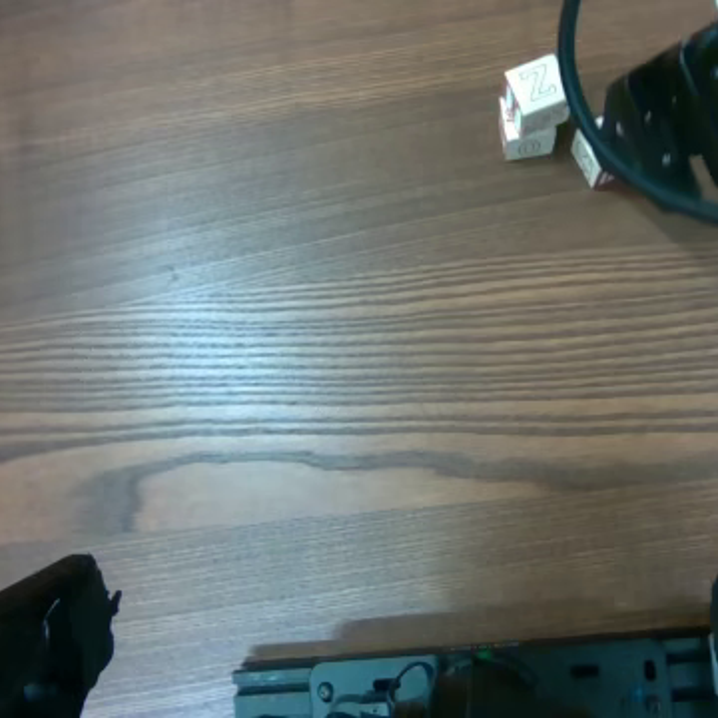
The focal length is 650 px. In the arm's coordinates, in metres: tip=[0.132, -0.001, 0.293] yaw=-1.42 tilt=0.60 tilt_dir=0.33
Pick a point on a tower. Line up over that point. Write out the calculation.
Tower: pixel (529, 110)
Going straight down, the gripper lands at: (480, 483)
Gap right in the picture ≈ 0.030 m
Gap up in the picture ≈ 0.208 m
Picture right, in the arm's axes = (cos(yaw), sin(yaw)) = (cos(-1.42), sin(-1.42)) = (0.150, -0.989)
Picture up, in the arm's axes = (-sin(yaw), cos(yaw)) = (0.989, 0.150)
Move = gap right × picture right + gap up × picture up = 0.030 × (0.150, -0.989) + 0.208 × (0.989, 0.150) = (0.210, 0.002) m
Target = tip + move = (0.132, -0.001) + (0.210, 0.002) = (0.342, 0.001) m
Length of the move = √(0.210² + 0.002²) = 0.210 m
Lined up already (within 0.02 m)? 0.210 ≥ 0.02, so no
